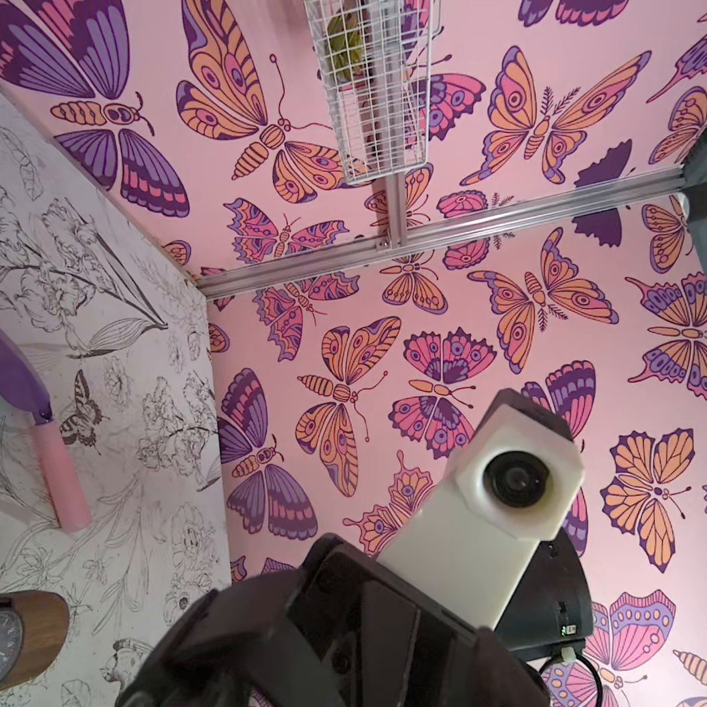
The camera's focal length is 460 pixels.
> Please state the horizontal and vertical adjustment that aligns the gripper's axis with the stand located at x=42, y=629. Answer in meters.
Left: 0.20 meters, down: 0.17 meters
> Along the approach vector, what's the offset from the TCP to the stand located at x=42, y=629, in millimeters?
135 millimeters
